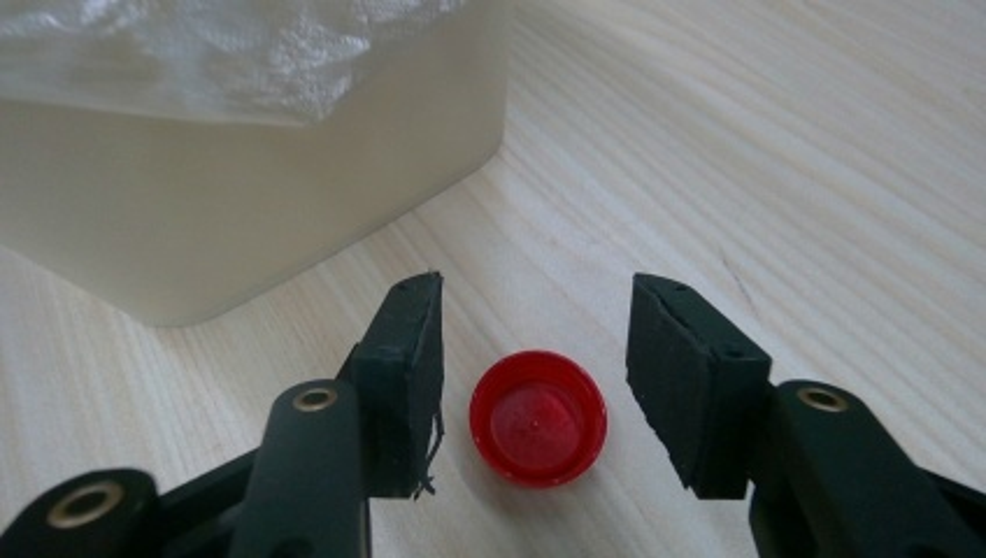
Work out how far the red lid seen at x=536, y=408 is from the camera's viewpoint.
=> 13 centimeters
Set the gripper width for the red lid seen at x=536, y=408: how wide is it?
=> 3 centimeters
